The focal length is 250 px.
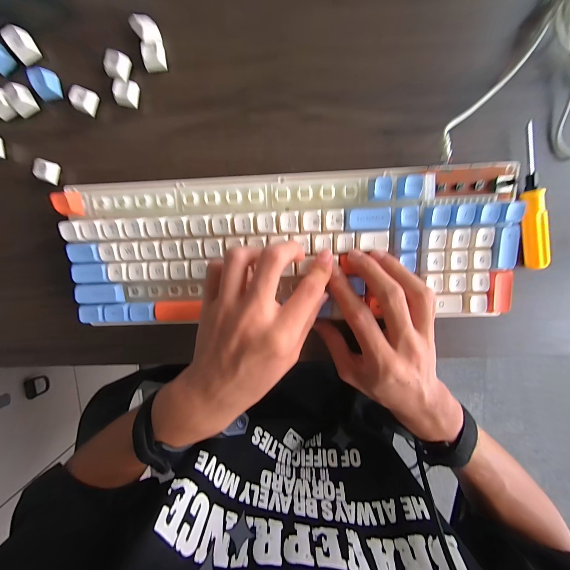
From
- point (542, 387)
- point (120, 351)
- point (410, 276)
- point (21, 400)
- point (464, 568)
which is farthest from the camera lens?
point (542, 387)

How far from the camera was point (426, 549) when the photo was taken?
0.733ft

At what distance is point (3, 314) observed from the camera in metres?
0.556

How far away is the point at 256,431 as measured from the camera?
312 mm

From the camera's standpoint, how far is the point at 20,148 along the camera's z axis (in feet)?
0.807

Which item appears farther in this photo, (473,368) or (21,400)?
(473,368)

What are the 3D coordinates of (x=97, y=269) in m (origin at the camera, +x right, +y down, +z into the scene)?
(-0.169, -0.014, 0.223)

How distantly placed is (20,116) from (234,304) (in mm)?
285

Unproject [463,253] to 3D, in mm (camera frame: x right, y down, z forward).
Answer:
(151, -26, 209)

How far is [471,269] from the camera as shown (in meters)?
0.210

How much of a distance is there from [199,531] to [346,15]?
477 mm

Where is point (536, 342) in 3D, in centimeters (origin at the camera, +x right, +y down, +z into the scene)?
(104.6, 23.7, 102.9)

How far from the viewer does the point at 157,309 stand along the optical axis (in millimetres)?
229

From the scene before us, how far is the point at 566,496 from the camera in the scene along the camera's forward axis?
1143mm

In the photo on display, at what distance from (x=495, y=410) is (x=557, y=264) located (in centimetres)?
75.9

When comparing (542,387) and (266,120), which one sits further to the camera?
(542,387)

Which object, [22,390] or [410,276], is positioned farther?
[22,390]

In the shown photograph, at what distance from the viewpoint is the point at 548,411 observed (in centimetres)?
108.2

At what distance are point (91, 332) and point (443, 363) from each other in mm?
1355

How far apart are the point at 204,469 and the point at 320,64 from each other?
0.401 metres

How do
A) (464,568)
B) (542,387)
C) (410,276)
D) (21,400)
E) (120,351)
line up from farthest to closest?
(542,387), (120,351), (21,400), (464,568), (410,276)

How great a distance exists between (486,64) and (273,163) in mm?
202

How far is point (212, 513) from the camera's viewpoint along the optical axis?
23.8 centimetres
